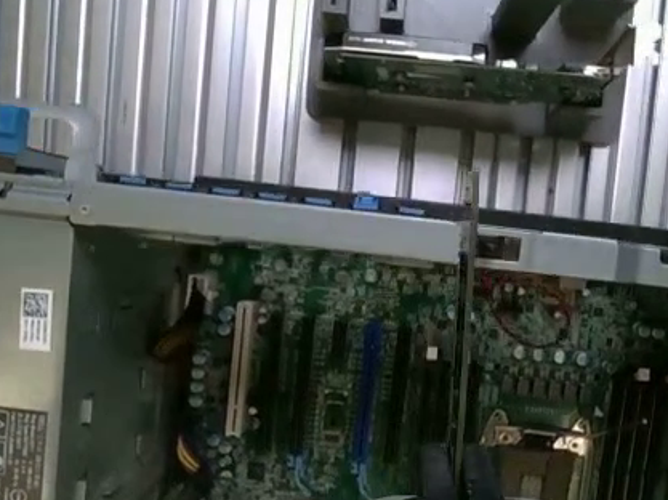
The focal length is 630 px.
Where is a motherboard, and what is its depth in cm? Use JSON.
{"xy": [322, 366], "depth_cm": 41.1}
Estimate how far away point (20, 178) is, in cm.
25.4
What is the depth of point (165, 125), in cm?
41.7
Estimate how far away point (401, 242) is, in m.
0.256
